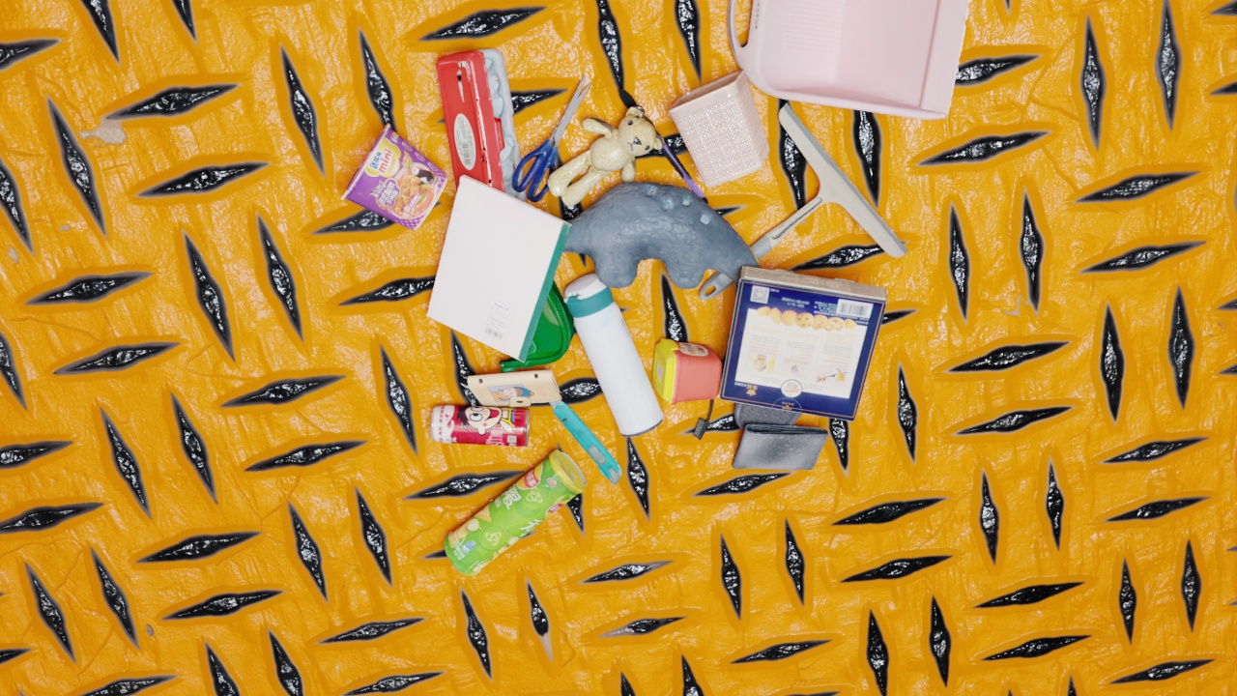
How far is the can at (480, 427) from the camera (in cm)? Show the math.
Endpoints: (431, 422), (528, 427)
Physical size: about 13.6 cm
Size in pixels = sqrt((528 - 431)^2 + (427 - 422)^2) = 97 px
Focal length: about 890 px
Distance = focal length * physical size / size in pixels = 890 * 13.6 / 97 = 124.8 cm
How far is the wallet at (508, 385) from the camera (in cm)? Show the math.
Endpoints: (471, 393), (558, 385)
Physical size: about 11.9 cm
Size in pixels = sqrt((558 - 471)^2 + (393 - 385)^2) = 87 px
Distance = focal length * physical size / size in pixels = 890 * 11.9 / 87 = 121.7 cm
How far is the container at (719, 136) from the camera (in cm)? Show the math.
Endpoints: (703, 85), (743, 176)
Physical size: about 12.3 cm
Size in pixels = sqrt((743 - 703)^2 + (176 - 85)^2) = 99 px
Distance = focal length * physical size / size in pixels = 890 * 12.3 / 99 = 110.6 cm
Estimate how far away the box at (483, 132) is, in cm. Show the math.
Endpoints: (490, 49), (514, 197)
Physical size: about 19.0 cm
Size in pixels = sqrt((514 - 490)^2 + (197 - 49)^2) = 150 px
Distance = focal length * physical size / size in pixels = 890 * 19.0 / 150 = 112.7 cm
